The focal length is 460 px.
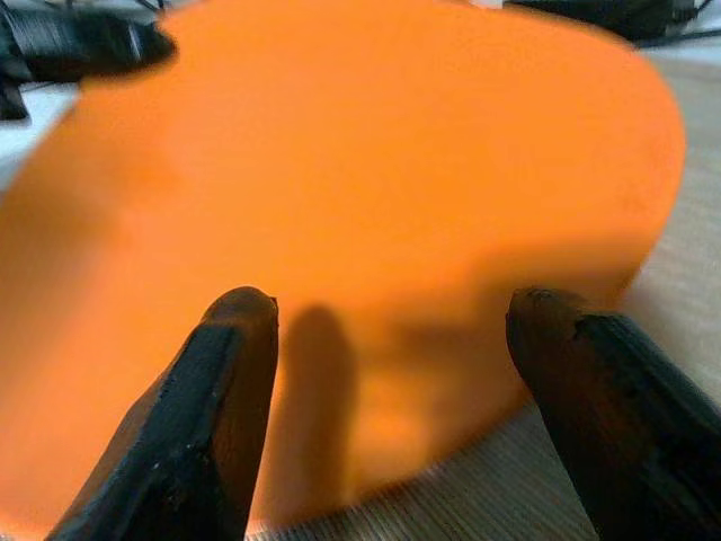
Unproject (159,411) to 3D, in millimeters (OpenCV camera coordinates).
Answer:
(-27, 20, 61)

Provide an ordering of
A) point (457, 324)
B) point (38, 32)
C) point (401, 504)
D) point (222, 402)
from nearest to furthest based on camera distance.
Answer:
1. point (222, 402)
2. point (401, 504)
3. point (457, 324)
4. point (38, 32)

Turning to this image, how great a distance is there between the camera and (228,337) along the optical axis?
73 millimetres

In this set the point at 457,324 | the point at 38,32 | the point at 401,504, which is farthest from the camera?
the point at 38,32

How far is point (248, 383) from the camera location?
0.074 meters

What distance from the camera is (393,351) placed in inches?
4.42

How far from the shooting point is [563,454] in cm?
8.1

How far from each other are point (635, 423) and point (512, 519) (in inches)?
1.58

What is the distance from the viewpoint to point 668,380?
0.208 feet

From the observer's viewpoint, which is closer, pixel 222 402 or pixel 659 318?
pixel 222 402

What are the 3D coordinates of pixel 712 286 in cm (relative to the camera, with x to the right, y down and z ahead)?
(9.9, 0.6, 12.6)

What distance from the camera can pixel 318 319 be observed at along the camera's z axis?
0.399 feet

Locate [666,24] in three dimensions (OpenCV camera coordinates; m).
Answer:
(0.224, -0.177, 0.329)

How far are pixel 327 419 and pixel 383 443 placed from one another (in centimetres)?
1.4

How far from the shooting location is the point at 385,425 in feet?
0.334

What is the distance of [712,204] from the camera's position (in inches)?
5.43

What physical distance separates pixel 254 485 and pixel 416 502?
0.113ft

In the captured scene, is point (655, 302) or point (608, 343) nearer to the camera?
point (608, 343)

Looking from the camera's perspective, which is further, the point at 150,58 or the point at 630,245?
the point at 150,58

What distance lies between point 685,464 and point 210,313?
75 millimetres

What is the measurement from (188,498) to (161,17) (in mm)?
247

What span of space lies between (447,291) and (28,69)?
0.669 feet

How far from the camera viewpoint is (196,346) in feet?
0.231
